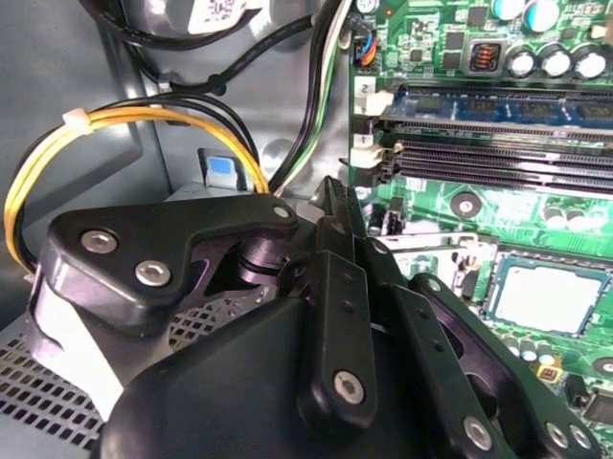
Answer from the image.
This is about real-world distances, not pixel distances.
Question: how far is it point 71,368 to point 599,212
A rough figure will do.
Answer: 17 cm

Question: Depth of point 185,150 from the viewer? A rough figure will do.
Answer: 20 cm

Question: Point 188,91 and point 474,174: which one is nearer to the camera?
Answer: point 474,174

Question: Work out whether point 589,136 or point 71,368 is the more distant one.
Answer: point 589,136

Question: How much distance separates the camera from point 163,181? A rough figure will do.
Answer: 22 cm

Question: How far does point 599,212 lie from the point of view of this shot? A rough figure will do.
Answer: 14 cm

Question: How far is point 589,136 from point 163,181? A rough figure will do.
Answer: 20 cm

